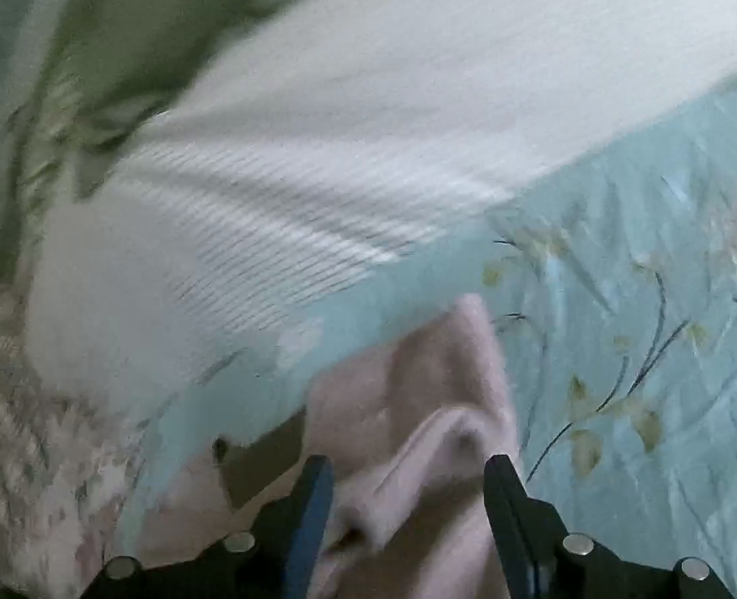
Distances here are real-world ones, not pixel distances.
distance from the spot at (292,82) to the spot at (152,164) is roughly 0.154 meters
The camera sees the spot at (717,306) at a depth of 0.134 meters.
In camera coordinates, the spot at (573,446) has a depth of 0.154 meters.
